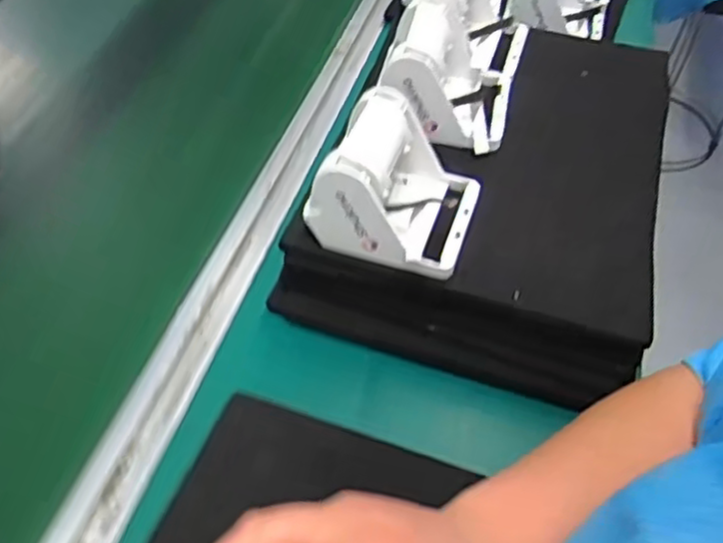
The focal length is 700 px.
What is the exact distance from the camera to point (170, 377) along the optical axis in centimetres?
49.7

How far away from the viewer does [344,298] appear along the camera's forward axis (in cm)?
49.7

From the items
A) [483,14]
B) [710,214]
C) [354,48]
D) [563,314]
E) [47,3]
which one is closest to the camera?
[563,314]

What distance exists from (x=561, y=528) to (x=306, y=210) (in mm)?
249

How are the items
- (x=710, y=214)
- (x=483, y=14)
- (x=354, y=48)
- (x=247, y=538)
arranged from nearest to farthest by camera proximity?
(x=247, y=538)
(x=483, y=14)
(x=354, y=48)
(x=710, y=214)

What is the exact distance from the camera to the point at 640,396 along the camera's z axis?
1.350ft

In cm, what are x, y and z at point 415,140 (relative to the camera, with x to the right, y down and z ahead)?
(3.8, -9.1, 48.3)

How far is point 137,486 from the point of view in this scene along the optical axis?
43.5 centimetres

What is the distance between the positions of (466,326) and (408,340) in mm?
45

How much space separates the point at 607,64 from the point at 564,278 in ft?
0.88

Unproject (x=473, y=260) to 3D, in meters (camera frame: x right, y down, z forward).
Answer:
(0.075, -0.008, 0.468)

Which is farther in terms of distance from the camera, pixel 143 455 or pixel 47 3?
pixel 47 3

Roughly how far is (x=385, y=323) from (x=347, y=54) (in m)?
0.40

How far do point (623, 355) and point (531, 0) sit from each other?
1.462ft

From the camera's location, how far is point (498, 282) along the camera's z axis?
1.510 ft

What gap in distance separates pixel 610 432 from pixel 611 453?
0.057 feet

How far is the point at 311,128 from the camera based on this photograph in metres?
0.69

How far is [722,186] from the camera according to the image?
1.84m

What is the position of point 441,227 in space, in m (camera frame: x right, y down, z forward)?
(0.052, -0.029, 0.454)

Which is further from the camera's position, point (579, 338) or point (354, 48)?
point (354, 48)

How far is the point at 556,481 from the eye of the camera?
0.35 meters

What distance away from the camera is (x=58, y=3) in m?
0.90

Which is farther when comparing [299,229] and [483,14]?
[483,14]
